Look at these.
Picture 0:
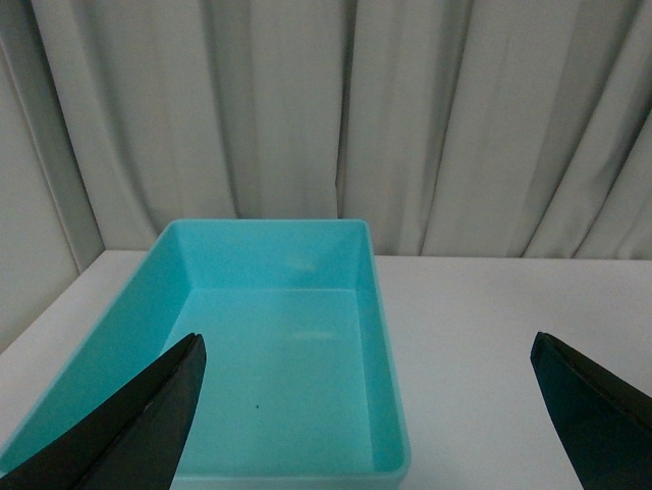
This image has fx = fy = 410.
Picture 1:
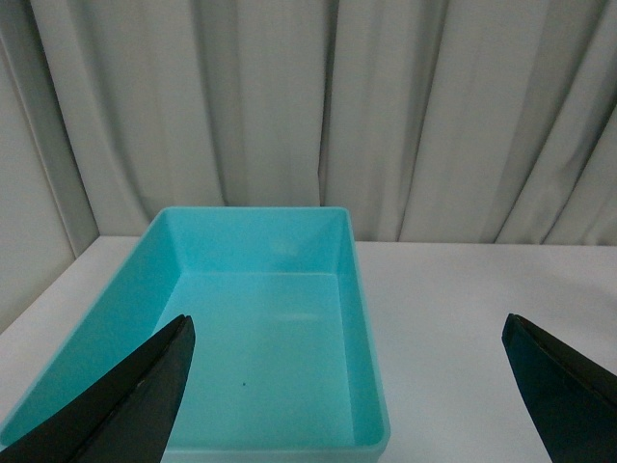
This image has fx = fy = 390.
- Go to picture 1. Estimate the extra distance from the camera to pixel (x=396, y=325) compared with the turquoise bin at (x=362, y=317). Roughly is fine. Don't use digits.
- fourteen centimetres
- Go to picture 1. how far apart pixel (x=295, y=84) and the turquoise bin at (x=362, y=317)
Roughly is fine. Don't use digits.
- thirty centimetres
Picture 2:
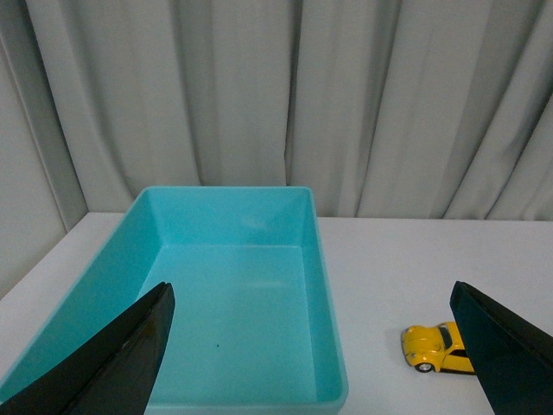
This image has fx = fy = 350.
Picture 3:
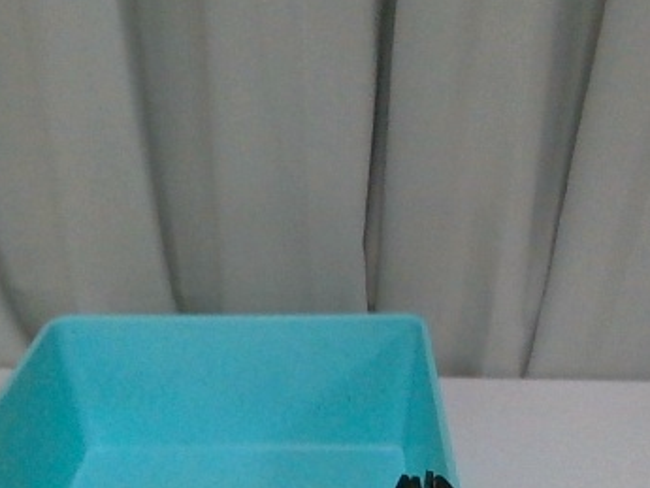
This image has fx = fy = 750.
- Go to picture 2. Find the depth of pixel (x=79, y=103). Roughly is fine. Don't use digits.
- fifty centimetres
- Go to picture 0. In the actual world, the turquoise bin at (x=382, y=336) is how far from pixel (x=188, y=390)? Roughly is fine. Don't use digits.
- twenty-four centimetres
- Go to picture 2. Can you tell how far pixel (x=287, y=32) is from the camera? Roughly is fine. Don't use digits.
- forty-four centimetres
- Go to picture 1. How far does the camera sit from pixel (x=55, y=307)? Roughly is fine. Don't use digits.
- forty-eight centimetres
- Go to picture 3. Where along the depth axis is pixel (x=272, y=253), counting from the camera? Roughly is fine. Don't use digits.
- fifty-three centimetres
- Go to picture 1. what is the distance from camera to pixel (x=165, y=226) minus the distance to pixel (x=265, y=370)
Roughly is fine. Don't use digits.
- nine centimetres
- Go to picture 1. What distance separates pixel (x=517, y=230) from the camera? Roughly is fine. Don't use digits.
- fifty-nine centimetres
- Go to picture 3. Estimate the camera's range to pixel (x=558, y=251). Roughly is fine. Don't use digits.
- fifty-three centimetres
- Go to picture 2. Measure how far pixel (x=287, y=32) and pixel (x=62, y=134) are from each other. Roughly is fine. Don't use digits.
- thirty-eight centimetres
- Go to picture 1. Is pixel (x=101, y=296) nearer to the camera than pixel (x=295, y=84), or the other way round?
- pixel (x=101, y=296)
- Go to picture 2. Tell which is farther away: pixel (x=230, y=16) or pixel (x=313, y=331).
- pixel (x=230, y=16)
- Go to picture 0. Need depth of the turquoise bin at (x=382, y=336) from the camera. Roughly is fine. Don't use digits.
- thirty-two centimetres
